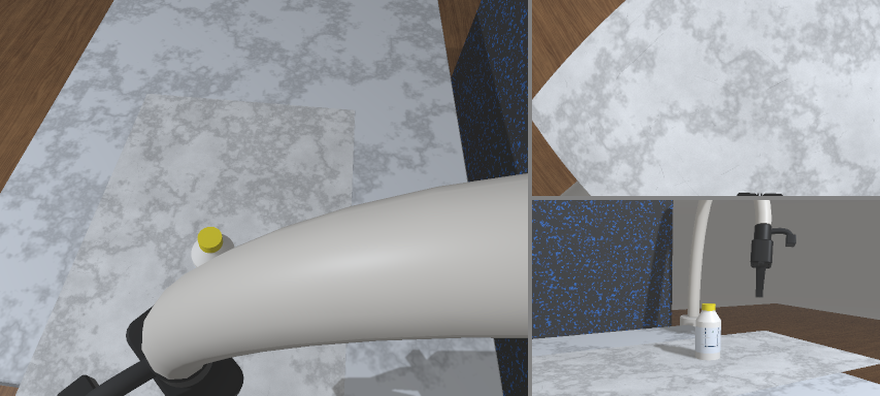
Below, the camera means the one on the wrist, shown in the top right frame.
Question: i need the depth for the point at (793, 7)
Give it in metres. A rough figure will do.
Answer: 0.24 m

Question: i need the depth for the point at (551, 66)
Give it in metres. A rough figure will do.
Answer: 0.89 m

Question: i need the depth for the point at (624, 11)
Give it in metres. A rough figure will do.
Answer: 0.25 m

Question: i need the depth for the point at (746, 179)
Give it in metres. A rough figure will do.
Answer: 0.26 m

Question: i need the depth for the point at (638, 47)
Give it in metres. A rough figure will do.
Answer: 0.25 m

